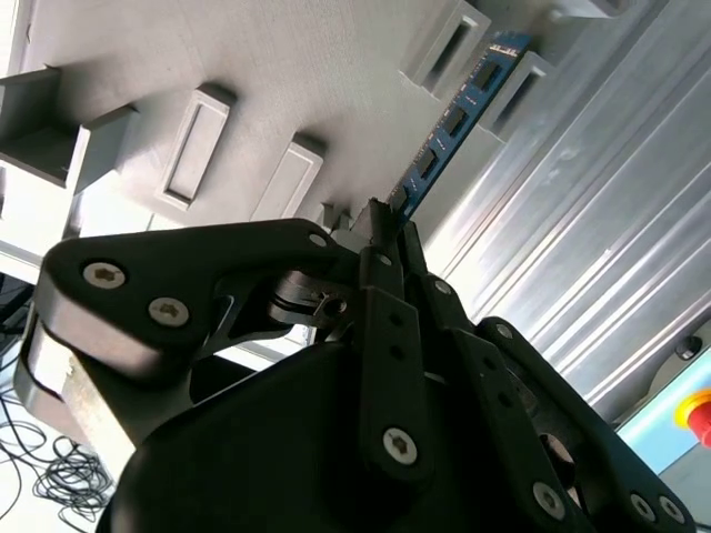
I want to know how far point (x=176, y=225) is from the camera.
about 244 millimeters

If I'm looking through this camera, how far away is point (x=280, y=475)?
about 61 millimeters

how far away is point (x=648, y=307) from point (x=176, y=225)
about 293 millimeters

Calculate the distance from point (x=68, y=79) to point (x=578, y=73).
about 236 millimeters

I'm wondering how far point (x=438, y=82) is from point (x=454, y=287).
about 126 millimeters

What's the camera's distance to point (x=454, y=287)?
about 267 millimeters

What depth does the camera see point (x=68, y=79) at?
about 198 millimeters

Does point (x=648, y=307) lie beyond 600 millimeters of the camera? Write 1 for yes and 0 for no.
0

